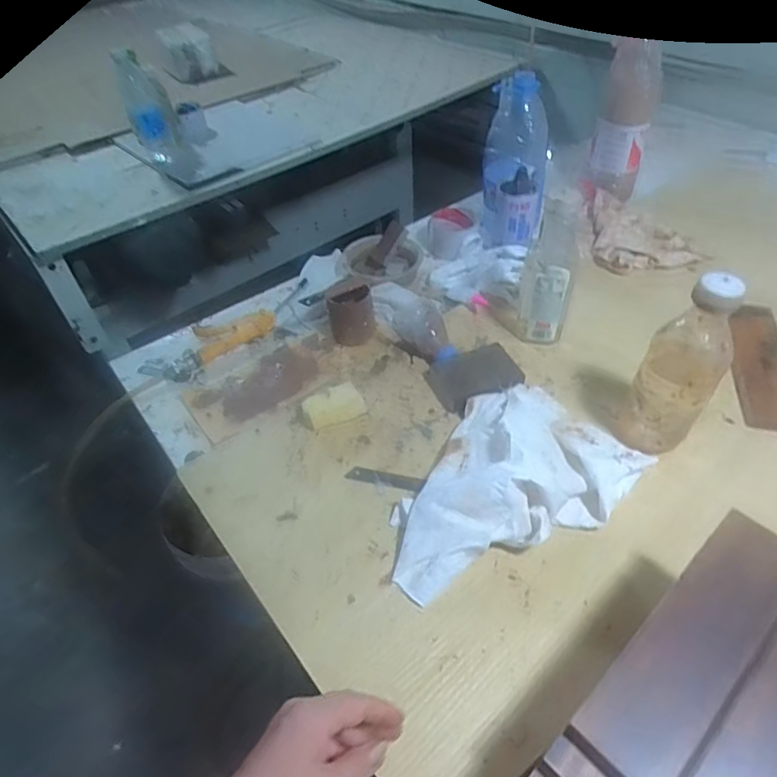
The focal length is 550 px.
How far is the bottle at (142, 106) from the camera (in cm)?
110.8
